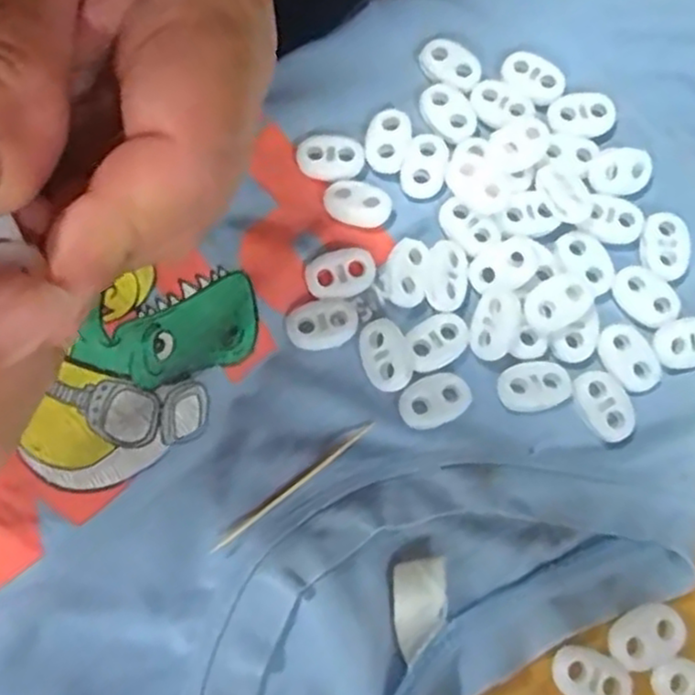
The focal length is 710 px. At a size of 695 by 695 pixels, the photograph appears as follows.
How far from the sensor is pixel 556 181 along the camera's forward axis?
229mm

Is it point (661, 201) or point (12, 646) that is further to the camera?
point (661, 201)

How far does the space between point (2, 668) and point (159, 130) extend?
0.155 m

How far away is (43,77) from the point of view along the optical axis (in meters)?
0.123

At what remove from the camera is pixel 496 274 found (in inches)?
8.77

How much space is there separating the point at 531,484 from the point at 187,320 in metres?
0.116

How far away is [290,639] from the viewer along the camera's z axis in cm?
20.4

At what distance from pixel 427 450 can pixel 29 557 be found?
119mm

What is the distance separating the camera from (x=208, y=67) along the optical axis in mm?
127

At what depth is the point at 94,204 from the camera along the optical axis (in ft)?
0.393

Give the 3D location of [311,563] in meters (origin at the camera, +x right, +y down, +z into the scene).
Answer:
(-0.010, 0.061, 0.201)

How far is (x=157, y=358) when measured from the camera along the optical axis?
22.3cm

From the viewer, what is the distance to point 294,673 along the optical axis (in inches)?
7.90

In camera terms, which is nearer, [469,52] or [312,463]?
[312,463]

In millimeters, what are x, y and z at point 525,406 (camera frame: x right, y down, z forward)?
(53, 18, 216)

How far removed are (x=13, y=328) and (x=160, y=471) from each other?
0.352 feet

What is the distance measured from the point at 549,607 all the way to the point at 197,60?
171 millimetres

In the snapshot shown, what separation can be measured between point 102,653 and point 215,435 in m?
0.067

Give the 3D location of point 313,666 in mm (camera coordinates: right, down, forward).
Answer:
(-10, 88, 198)

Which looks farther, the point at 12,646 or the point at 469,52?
the point at 469,52

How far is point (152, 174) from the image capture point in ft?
0.400
